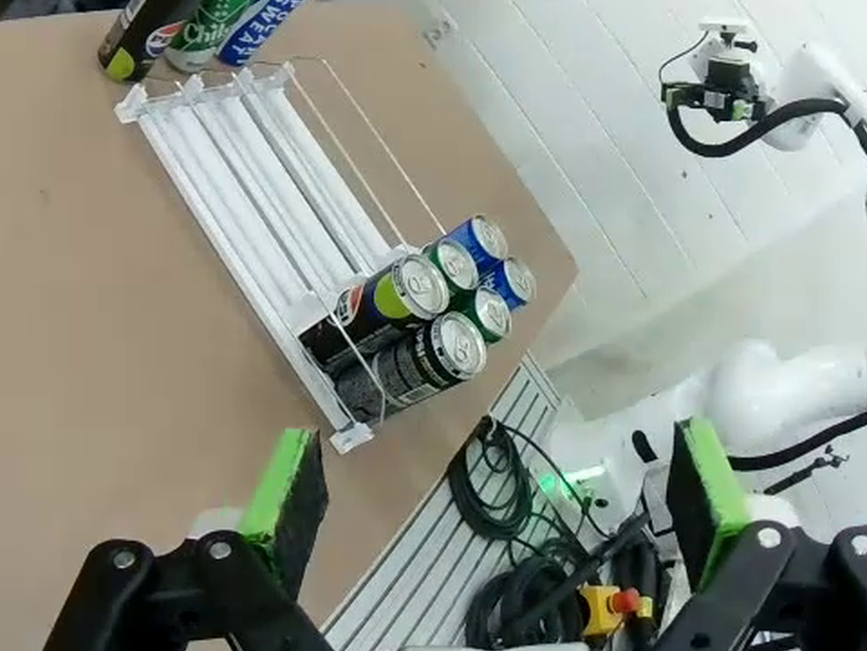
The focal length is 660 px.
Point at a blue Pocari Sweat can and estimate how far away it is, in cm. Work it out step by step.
Position in the image: (479, 234)
Edges: (463, 223), (499, 261)
Size in pixels = √((499 − 463)² + (261 − 223)²) = 52 px
Actual size ≈ 5.1 cm
Depth = focal length × actual size / size in pixels = 660 × 5.1 / 52 = 64.7 cm
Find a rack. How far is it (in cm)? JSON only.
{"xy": [295, 230], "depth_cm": 64.9}
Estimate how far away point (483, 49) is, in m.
2.126
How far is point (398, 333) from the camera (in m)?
0.518
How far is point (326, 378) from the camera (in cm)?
56.8
